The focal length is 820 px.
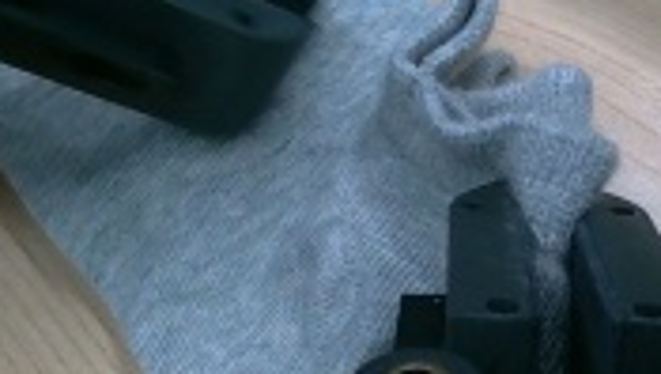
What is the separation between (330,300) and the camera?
0.107 meters

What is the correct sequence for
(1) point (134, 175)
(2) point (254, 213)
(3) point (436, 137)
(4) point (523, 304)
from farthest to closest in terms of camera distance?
(1) point (134, 175) → (2) point (254, 213) → (3) point (436, 137) → (4) point (523, 304)

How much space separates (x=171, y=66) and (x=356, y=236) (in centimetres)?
3.2

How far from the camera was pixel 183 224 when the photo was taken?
0.135 metres

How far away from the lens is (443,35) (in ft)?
0.390

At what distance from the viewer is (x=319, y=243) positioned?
0.112 m

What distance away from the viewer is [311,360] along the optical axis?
0.105 meters

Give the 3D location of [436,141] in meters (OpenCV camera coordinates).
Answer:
(0.013, -0.006, 0.102)

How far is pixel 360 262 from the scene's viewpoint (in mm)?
107

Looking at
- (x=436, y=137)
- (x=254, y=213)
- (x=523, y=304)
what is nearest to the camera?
(x=523, y=304)

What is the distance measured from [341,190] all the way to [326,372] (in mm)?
26

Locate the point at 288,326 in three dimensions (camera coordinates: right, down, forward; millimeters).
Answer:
(-5, 19, 110)

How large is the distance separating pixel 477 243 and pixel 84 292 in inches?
3.22

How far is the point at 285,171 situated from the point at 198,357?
3.0 centimetres

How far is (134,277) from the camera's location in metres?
0.134

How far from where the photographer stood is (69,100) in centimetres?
16.7

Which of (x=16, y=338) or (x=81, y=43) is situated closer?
(x=81, y=43)

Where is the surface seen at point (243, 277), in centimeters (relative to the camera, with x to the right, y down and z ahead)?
(-1.2, 1.3, 12.1)

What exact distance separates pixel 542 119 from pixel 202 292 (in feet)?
0.187

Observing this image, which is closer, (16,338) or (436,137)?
(436,137)

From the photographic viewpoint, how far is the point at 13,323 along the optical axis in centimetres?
14.8
